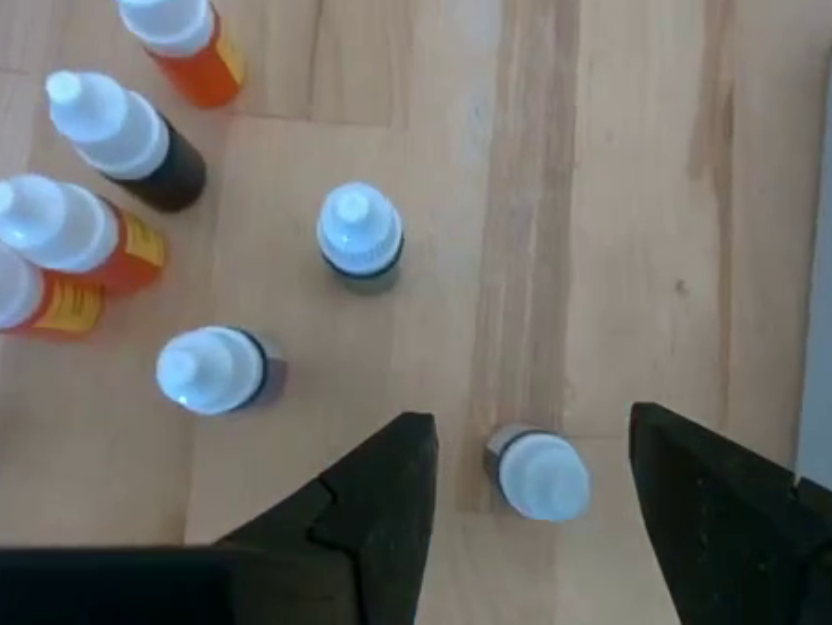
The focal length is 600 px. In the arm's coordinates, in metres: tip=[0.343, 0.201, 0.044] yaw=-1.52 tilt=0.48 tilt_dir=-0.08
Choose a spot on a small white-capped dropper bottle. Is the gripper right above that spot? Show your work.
Small white-capped dropper bottle: at (535, 472)
Spot straight below the gripper: (509, 415)
Offset right in the picture ≈ 0.002 m
Offset up in the picture ≈ -0.009 m
Picture right, in the arm's axes = (cos(yaw), sin(yaw)) = (cos(-1.52), sin(-1.52)) = (0.051, -0.999)
Picture up, in the arm's axes = (-sin(yaw), cos(yaw)) = (0.999, 0.051)
Move = offset right * picture right + offset up * picture up = 0.002 * (0.051, -0.999) + (-0.009) * (0.999, 0.051) = (-0.009, -0.002) m
Goal = tip + move = (0.343, 0.201) + (-0.009, -0.002) = (0.334, 0.199) m
Length of the move = sqrt((-0.009)^2 + (-0.002)^2) = 0.009 m
Lined up (within 0.02 m)? 0.009 < 0.02, so yes
